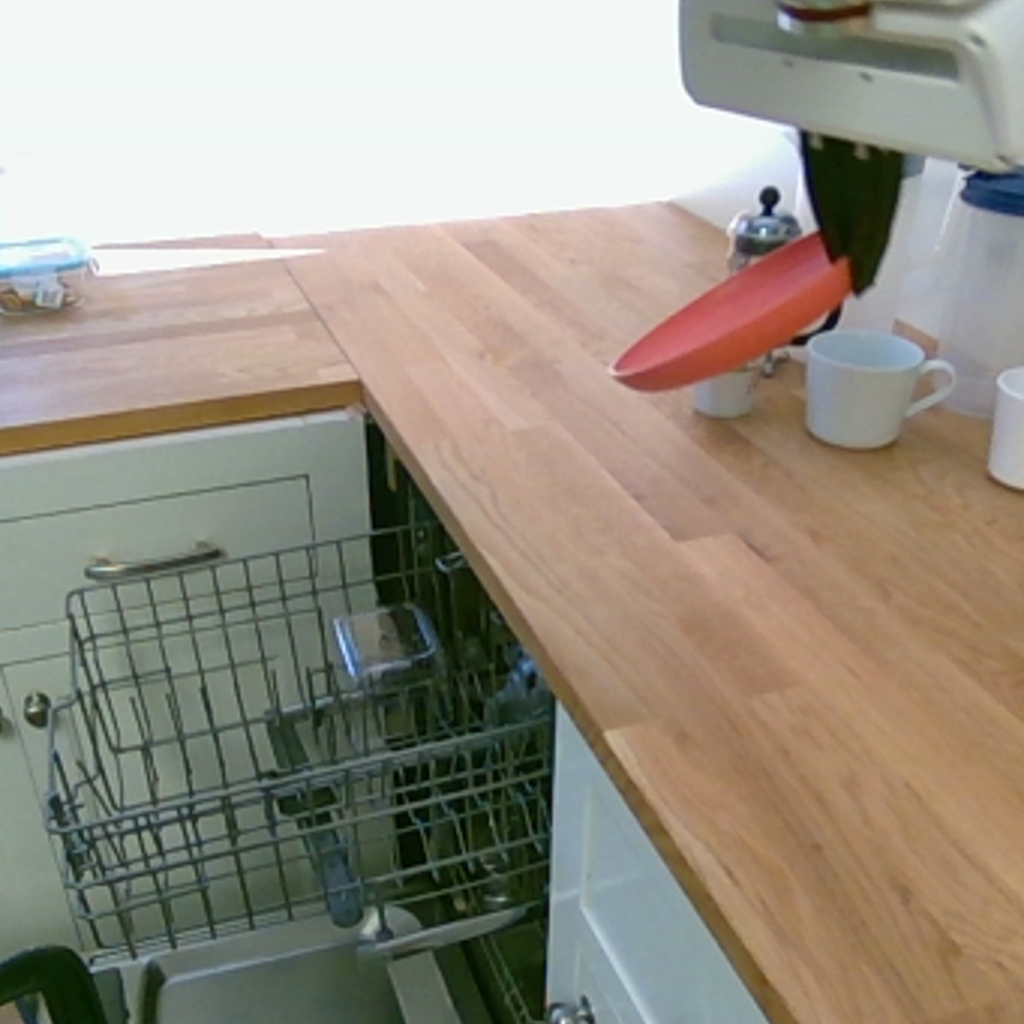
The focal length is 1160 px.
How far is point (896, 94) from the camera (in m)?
0.543
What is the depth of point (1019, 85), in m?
0.502
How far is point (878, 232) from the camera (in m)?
0.629
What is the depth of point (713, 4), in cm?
59.0
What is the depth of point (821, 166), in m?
0.612
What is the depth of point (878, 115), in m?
0.557
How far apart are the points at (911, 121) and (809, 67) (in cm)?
6.1
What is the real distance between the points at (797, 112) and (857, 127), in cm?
3.6
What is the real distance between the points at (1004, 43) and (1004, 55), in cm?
0.5
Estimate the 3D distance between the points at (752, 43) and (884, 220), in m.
0.117
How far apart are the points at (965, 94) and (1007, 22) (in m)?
0.035
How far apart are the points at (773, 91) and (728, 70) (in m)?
0.030
